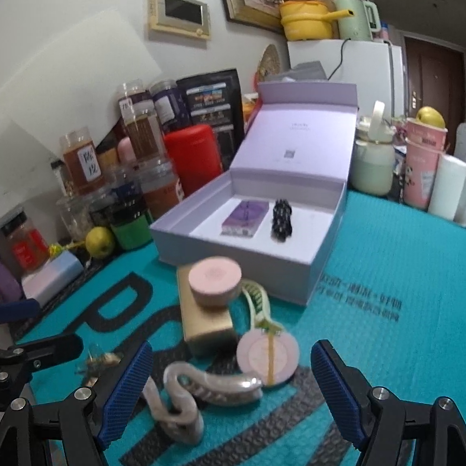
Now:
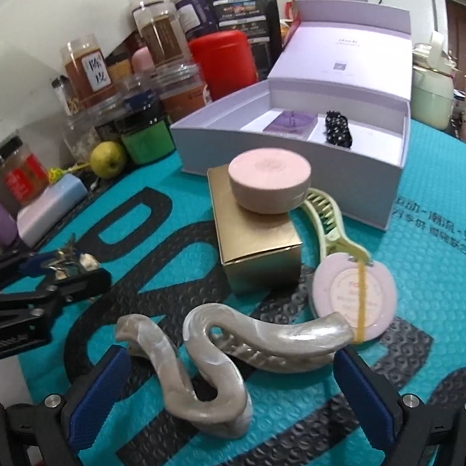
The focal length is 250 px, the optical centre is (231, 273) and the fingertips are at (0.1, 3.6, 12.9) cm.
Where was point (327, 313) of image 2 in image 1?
[246, 370]
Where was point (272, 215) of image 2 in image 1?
[216, 307]
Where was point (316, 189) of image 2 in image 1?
[251, 281]
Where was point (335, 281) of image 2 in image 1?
[251, 348]
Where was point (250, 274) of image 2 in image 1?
[203, 345]
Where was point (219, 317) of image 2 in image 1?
[185, 370]
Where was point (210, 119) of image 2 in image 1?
[180, 216]
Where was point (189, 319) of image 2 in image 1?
[167, 371]
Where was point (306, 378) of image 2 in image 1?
[240, 409]
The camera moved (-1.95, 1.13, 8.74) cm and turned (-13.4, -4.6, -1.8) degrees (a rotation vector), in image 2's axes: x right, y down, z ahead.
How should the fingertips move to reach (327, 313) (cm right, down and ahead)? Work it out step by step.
In image 1: (246, 370)
Lens distortion: small
With the camera's turn undone = (246, 370) rotated by (13.4, 4.6, 1.8) degrees = (263, 308)
Disparity in x = 263 - 327 = -64 px
Pixels from centre = 263 - 231 = 32 px
Depth = (focal length * move right - pixels from centre * move ahead) / disparity = (250 * (-1.95) - 32 * 8.74) / (-64) = (-487.5 - 279.68) / (-64) = -767.18 / (-64) = 12.0 cm
Right of the camera ≈ 4.9 cm
Down from the camera ≈ 2.0 cm
Offset = (right, down, depth) - fingertips = (4.9, 2.0, 12.0) - (0.1, 3.6, 12.9) = (4.8, -1.6, -0.9) cm
If I closed now, would that point be between the fingertips? no
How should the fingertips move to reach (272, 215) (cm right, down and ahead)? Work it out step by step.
In image 1: (216, 307)
Lens distortion: small
With the camera's turn undone = (216, 307) rotated by (13.4, 4.6, 1.8) degrees = (236, 248)
Disparity in x = 236 - 272 = -36 px
Pixels from centre = 236 - 231 = 5 px
Depth = (focal length * move right - pixels from centre * move ahead) / disparity = (250 * (-1.95) - 5 * 8.74) / (-36) = (-487.5 - 43.7) / (-36) = -531.2 / (-36) = 14.8 cm
Right of the camera ≈ 2.5 cm
Down from the camera ≈ -3.6 cm
Offset = (right, down, depth) - fingertips = (2.5, -3.6, 14.8) - (0.1, 3.6, 12.9) = (2.4, -7.2, 1.9) cm
If I closed now, would that point be between the fingertips? no
